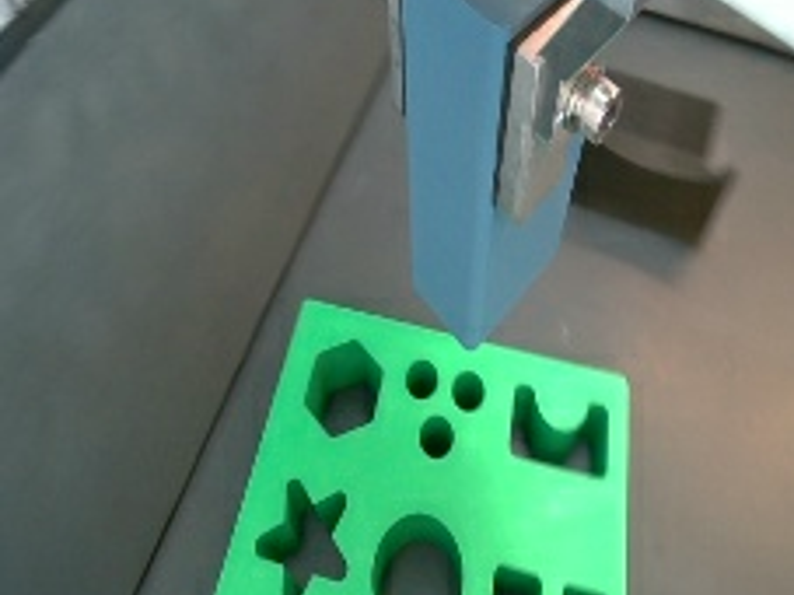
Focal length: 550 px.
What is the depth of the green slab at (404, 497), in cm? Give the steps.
Real size ≈ 23.0 cm
Edge pixels: (246, 495), (623, 501)
Size in the image = √((623 − 246)² + (501 − 495)²) = 377 px
Distance = focal length × real size ÷ size in the image = 550 × 23.0 ÷ 377 = 33.6 cm
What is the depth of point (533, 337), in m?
0.44
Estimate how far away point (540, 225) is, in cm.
17.9
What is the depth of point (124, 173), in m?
0.38
